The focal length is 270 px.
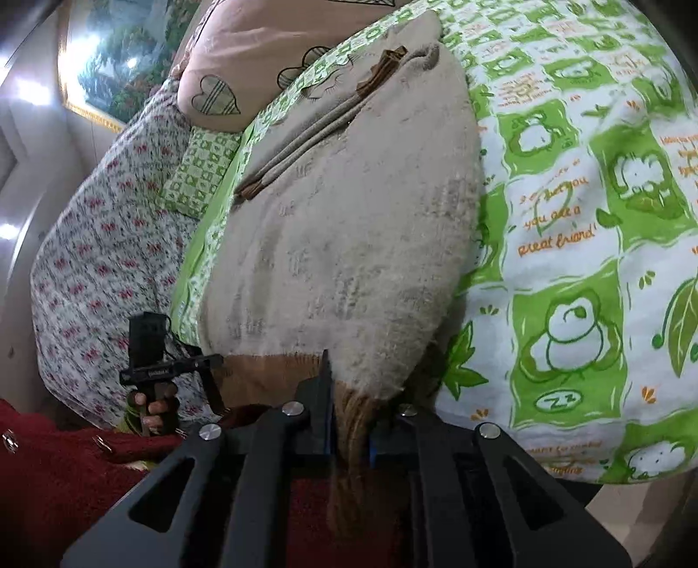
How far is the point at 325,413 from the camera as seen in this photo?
80mm

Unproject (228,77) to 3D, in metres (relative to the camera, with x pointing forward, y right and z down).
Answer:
(0.558, -0.354, -0.632)

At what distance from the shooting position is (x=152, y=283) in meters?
0.670

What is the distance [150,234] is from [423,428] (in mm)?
933

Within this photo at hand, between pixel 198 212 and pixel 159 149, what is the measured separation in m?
0.297

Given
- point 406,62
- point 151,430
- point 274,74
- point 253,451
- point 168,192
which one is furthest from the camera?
point 168,192

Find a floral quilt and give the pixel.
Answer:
[96,261]

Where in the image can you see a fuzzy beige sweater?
[349, 240]

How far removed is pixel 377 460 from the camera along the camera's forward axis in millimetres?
67

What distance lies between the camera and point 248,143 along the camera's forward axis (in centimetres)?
66.5

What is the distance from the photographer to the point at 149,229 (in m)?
0.687

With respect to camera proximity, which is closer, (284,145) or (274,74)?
(284,145)

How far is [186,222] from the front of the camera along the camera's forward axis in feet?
2.623

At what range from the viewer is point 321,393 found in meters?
0.090

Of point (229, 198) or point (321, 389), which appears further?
point (229, 198)

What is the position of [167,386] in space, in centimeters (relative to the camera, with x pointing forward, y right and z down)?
(29.1, -24.4, 13.0)

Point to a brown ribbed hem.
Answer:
[261,375]

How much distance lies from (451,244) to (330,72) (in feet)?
1.870

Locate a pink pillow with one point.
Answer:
[261,57]

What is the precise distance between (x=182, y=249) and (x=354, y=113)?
29.24 inches

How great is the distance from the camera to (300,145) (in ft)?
1.106
